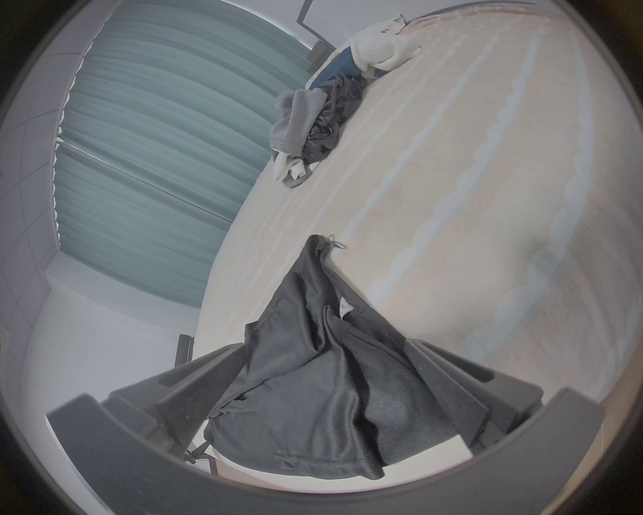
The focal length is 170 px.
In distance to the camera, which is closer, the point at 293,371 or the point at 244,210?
the point at 293,371

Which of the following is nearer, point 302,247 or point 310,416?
point 310,416

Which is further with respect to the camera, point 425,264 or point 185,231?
point 185,231

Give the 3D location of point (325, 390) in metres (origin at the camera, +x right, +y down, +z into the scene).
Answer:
(0.003, 0.104, 0.117)

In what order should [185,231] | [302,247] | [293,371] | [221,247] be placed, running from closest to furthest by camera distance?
[293,371] → [302,247] → [221,247] → [185,231]

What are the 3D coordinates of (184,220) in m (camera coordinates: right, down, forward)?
(-1.385, -0.383, 1.465)

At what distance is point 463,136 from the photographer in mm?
108

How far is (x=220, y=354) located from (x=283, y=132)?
1.149 ft

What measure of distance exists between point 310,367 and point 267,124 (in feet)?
5.430

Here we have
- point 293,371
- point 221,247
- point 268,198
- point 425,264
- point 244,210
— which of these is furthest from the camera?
point 221,247

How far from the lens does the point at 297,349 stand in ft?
0.511

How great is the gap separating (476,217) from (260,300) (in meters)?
0.318

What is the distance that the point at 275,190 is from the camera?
0.517 metres

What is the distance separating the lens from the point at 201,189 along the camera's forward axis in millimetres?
1352

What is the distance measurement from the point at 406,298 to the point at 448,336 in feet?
0.123

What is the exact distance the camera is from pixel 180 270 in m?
1.789

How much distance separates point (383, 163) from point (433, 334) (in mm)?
180

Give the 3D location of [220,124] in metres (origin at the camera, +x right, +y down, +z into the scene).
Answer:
(-0.821, -1.081, 1.073)

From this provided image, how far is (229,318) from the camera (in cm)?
43.2

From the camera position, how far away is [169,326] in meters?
1.795

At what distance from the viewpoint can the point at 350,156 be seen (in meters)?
0.243

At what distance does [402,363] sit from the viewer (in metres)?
0.094

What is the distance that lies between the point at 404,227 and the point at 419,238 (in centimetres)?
1.8
